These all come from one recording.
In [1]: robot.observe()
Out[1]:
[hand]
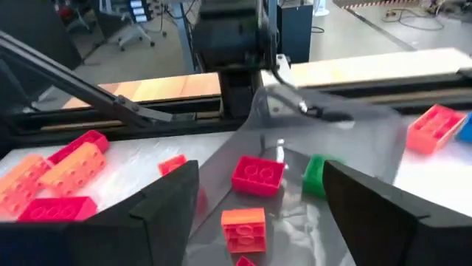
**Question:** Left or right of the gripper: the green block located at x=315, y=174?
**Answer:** Right.

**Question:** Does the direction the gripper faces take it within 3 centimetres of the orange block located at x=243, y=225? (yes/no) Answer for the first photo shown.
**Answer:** No.

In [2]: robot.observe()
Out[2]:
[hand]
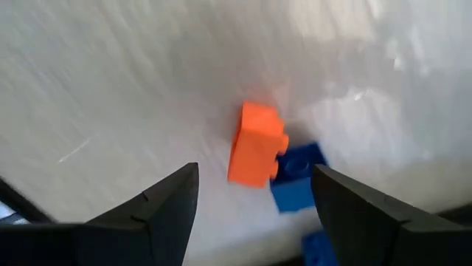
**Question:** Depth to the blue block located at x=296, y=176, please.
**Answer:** 12.7 centimetres.

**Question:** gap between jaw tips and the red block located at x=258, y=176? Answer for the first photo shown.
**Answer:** 13.2 centimetres.

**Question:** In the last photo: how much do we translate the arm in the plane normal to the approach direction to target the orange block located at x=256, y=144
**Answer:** Left by 0.1 centimetres, up by 1.1 centimetres.

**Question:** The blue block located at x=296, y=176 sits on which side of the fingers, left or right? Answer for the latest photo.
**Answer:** Right.

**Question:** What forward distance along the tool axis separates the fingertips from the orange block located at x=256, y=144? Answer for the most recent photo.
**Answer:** 0.8 centimetres.

